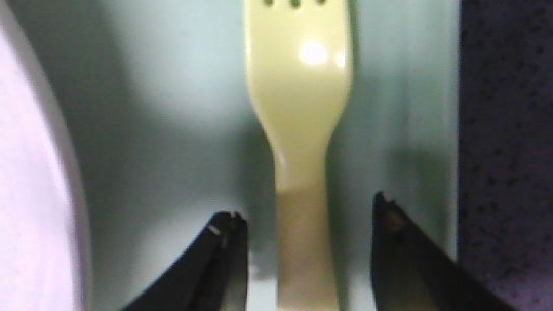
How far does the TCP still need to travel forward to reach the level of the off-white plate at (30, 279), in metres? 0.013 metres
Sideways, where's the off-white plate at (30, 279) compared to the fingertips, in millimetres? left 74 millimetres
